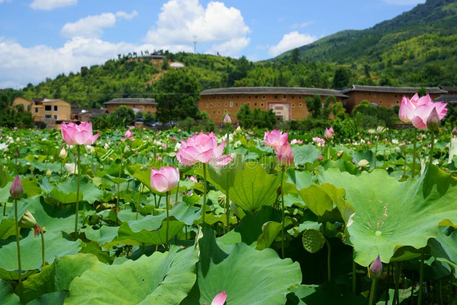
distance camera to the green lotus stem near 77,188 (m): 2.91
